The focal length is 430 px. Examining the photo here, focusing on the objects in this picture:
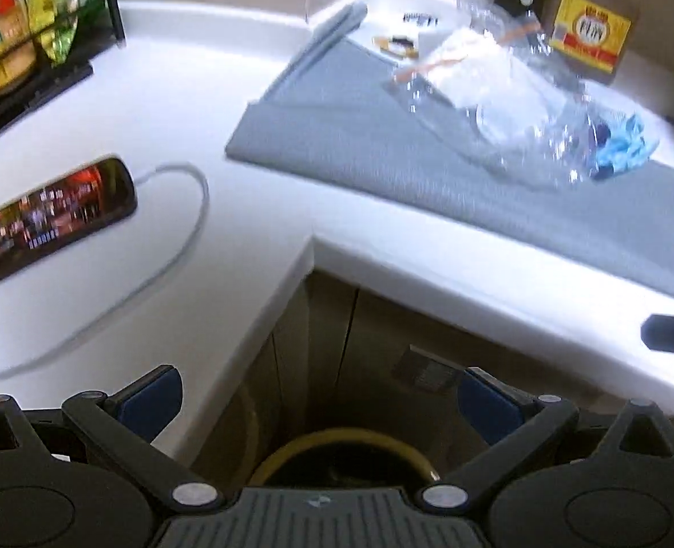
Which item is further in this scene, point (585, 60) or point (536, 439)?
point (585, 60)

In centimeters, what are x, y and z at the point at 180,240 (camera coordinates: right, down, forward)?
(-11.0, -2.3, 28.2)

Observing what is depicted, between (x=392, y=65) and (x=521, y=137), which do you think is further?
(x=392, y=65)

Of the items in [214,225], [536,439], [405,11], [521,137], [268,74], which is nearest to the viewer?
[536,439]

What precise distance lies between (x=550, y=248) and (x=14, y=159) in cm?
50.2

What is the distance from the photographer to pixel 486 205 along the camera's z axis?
30.1 cm

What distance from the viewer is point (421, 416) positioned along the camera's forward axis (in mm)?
507

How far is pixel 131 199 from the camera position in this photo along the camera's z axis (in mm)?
293

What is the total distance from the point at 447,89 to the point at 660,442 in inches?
15.26

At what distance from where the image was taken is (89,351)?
0.748ft

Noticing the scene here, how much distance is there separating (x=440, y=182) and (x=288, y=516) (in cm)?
28.5

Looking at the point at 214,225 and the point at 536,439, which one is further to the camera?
the point at 214,225

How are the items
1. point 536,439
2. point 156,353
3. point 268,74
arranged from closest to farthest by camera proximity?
point 536,439
point 156,353
point 268,74

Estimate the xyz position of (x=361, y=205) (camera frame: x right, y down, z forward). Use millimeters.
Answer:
(18, -50, 310)

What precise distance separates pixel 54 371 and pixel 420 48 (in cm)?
47.0

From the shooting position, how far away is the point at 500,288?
27.7 cm

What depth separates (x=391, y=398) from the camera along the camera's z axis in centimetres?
50.3

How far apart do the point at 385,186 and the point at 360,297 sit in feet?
0.333

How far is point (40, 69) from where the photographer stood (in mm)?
374

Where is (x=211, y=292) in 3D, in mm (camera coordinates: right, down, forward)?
(-79, 12, 259)

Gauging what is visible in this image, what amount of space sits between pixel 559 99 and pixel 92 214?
0.453m

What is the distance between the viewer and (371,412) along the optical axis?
21.98 inches

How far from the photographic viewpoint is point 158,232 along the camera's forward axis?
0.933ft
